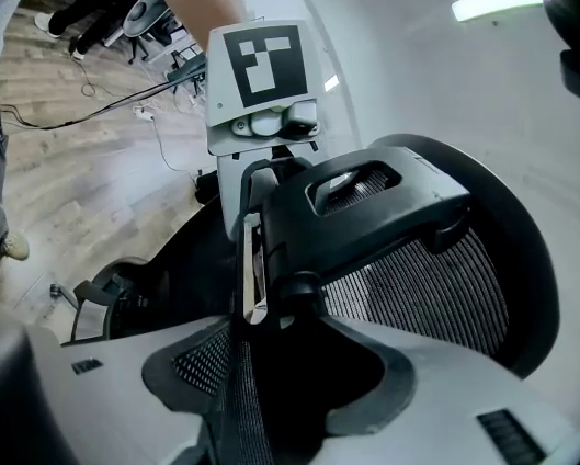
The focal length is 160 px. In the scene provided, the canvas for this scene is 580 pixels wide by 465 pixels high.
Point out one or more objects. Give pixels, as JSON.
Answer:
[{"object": "headrest", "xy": [382, 207]}]

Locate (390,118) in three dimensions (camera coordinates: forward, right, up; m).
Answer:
(2.501, 1.907, 2.078)

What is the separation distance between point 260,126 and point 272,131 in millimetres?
11

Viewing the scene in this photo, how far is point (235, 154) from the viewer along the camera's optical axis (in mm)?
134

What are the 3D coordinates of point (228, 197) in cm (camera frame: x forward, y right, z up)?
(14.9, -5.8, 3.3)

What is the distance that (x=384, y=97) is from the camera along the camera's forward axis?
7.585 feet

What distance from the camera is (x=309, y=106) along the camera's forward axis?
0.107 metres

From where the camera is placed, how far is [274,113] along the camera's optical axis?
4.62 inches

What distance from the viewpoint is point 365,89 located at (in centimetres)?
228.5

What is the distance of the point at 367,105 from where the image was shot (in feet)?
7.981

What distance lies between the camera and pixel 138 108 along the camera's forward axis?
51.99 inches

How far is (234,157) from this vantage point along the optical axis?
5.37 inches
